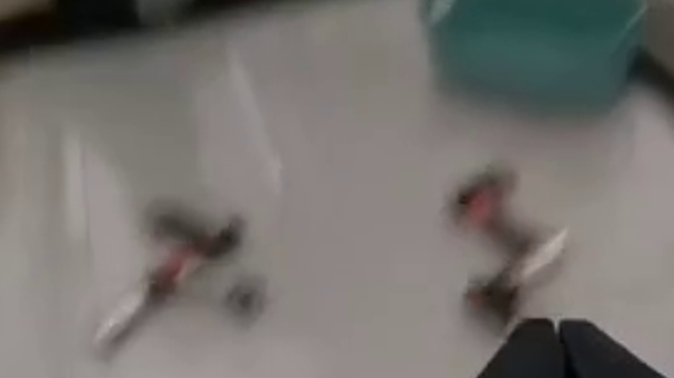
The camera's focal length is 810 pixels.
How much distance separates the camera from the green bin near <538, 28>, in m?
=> The green bin near <538, 28> sits about 0.617 m away.
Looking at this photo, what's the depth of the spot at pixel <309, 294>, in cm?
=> Estimated at 44.2 cm.
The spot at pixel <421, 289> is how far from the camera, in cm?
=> That's 43.1 cm.
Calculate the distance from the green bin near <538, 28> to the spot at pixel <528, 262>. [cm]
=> The distance is about 26.3 cm.
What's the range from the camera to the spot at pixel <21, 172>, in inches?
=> About 22.9 in from the camera.
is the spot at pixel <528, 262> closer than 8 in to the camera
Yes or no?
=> no
